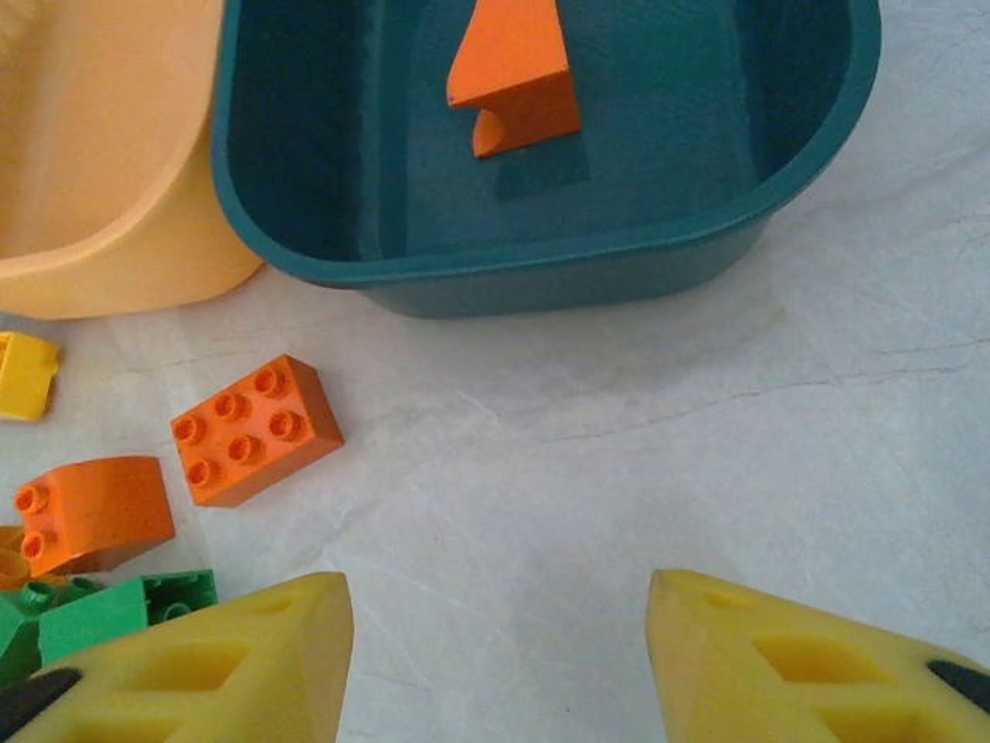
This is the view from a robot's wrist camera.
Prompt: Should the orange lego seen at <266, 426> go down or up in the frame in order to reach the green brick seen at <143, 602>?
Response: down

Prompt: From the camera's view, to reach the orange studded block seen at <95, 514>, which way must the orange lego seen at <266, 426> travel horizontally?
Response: left

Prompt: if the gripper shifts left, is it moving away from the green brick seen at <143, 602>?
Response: no

